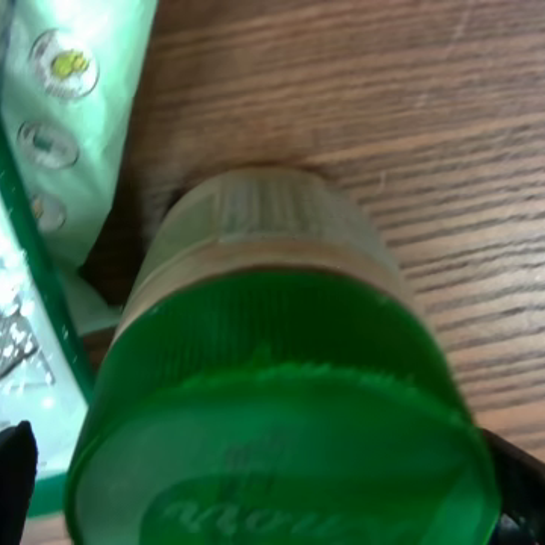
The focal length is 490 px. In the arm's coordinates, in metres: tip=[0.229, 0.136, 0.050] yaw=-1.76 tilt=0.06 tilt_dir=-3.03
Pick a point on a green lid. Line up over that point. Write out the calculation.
Green lid: at (280, 432)
Where the gripper would land: (245, 289)
Error right in the image ≈ 0.004 m
Error up in the image ≈ 0.027 m (measured parallel to the ground, though from here the point appears below the landing spot)
Image right, in the arm's axes = (cos(yaw), sin(yaw)) = (cos(-1.76), sin(-1.76)) = (-0.188, -0.982)
Image up, in the arm's axes = (-sin(yaw), cos(yaw)) = (0.982, -0.188)
Move = error right × image right + error up × image up = 0.004 × (-0.188, -0.982) + 0.027 × (0.982, -0.188) = (0.026, -0.009) m
Goal = tip + move = (0.229, 0.136) + (0.026, -0.009) = (0.255, 0.127) m
Length of the move = √(0.026² + (-0.009)²) = 0.028 m
Lined up to begin with (within 0.02 m)? 0.028 ≥ 0.02, so no
